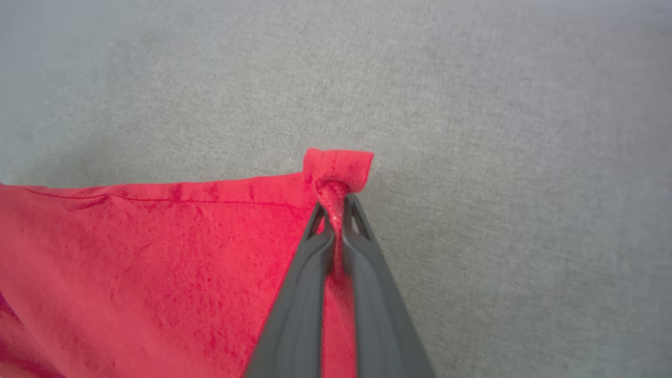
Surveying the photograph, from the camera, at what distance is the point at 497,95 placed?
0.187 m

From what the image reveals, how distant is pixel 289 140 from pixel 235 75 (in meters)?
0.091

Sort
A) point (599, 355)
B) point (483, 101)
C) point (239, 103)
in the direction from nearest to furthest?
1. point (599, 355)
2. point (483, 101)
3. point (239, 103)

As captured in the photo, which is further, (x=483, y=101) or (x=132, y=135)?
(x=132, y=135)

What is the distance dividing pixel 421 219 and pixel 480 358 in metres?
0.087

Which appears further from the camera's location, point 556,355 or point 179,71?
point 179,71

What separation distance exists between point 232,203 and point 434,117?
164 millimetres

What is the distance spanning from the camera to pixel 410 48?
214 millimetres

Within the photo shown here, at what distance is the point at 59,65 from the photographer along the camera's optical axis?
0.301 metres

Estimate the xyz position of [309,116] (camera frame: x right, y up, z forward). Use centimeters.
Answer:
(-2.0, 5.7, 20.7)

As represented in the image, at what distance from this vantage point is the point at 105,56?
284 millimetres

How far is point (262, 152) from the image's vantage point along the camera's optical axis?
0.204 meters

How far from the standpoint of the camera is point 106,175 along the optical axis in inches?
9.06

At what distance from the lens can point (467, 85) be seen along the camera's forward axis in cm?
19.3

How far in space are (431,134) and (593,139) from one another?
0.108 metres

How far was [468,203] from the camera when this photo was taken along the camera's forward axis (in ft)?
0.549

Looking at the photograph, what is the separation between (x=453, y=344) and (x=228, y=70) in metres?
0.280

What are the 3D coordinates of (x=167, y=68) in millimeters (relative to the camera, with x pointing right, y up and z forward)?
(-170, 120, 254)

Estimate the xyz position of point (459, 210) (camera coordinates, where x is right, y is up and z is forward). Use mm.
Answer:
(82, -16, 167)

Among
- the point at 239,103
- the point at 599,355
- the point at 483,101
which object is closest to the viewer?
the point at 599,355

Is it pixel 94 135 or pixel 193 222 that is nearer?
pixel 193 222

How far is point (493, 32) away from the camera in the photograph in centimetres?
20.8

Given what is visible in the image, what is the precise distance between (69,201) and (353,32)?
0.984 feet
